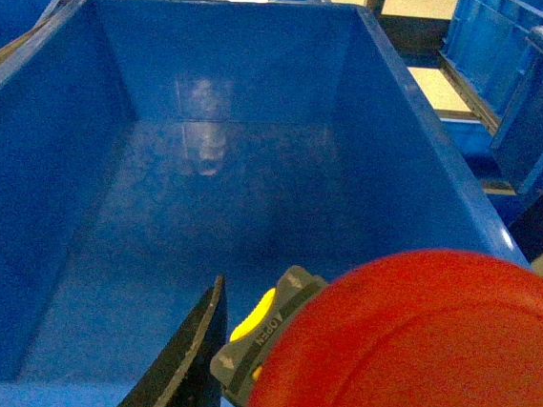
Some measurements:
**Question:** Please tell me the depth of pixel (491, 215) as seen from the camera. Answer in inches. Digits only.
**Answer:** 8.8

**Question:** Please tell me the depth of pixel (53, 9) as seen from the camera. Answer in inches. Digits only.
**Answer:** 32.5

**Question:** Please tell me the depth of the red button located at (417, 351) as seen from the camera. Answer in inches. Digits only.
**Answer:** 2.8

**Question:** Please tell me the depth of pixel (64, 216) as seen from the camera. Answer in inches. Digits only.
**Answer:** 15.6

